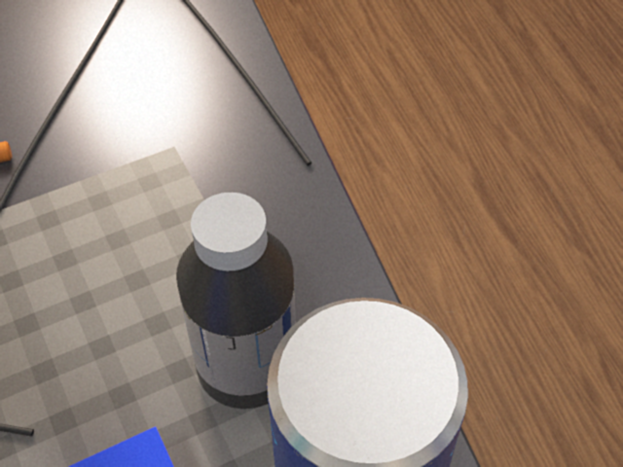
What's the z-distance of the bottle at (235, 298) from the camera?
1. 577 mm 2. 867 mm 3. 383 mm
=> 3. 383 mm
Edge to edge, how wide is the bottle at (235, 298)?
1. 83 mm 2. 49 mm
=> 2. 49 mm
